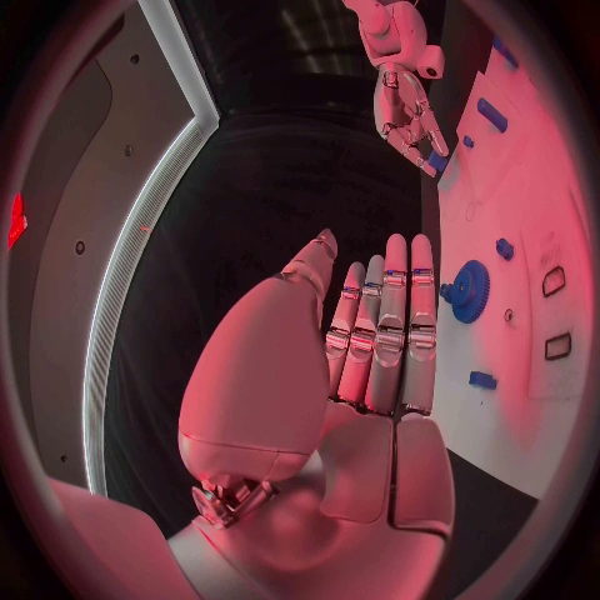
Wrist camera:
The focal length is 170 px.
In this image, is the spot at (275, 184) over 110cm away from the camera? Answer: no
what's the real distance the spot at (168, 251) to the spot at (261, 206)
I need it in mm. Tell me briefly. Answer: The spot at (168, 251) and the spot at (261, 206) sit about 608mm from each other.
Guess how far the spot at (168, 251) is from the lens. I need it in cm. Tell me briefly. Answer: The range from the camera to the spot at (168, 251) is 78.3cm.
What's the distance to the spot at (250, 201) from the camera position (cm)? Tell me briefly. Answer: Looking through the camera, the spot at (250, 201) is about 75.2cm away.
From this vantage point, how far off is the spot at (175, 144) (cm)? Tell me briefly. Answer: The camera is separated from the spot at (175, 144) by 88.4cm.
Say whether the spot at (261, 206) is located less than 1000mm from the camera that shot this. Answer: yes
